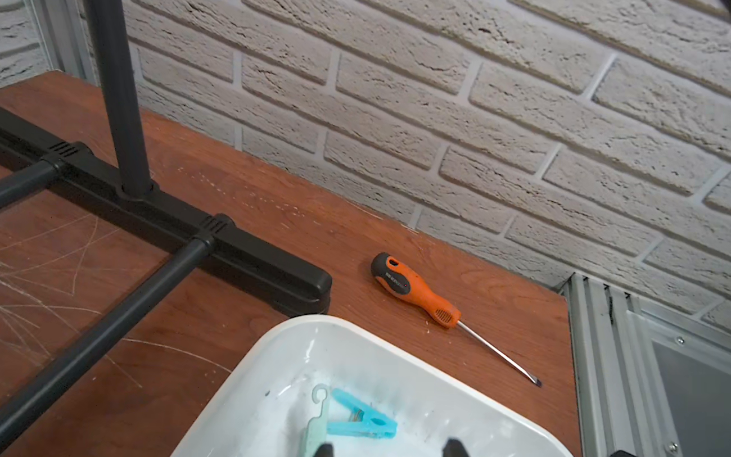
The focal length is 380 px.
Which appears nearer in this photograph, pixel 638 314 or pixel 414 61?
pixel 414 61

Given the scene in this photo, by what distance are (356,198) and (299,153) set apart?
0.095 metres

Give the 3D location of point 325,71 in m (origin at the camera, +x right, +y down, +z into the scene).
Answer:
(-0.044, -0.168, 0.444)

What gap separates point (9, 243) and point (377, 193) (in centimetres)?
36.4

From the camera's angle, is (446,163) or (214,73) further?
(214,73)

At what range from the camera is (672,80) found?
13.01 inches

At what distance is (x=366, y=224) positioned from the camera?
18.12 inches

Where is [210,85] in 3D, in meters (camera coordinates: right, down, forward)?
(-0.198, -0.172, 0.508)

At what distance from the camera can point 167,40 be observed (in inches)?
19.39

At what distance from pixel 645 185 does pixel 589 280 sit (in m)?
0.141

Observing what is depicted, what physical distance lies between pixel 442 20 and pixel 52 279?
403 mm

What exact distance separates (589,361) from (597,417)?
6.2cm

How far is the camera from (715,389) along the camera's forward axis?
1.322ft

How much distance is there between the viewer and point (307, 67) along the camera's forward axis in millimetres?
448

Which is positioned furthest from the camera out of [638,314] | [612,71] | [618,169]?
[638,314]

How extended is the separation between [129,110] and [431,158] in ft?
0.984

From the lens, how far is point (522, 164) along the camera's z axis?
16.63 inches

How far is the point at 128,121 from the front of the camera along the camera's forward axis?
31.2 centimetres

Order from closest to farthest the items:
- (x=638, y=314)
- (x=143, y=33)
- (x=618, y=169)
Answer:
(x=618, y=169) → (x=638, y=314) → (x=143, y=33)

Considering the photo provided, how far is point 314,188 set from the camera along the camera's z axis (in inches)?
18.98

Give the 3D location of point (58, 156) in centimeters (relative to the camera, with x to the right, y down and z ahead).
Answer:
(-27.7, -6.1, 36.7)

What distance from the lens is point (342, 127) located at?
18.76 inches

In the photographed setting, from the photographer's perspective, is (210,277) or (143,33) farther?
(143,33)
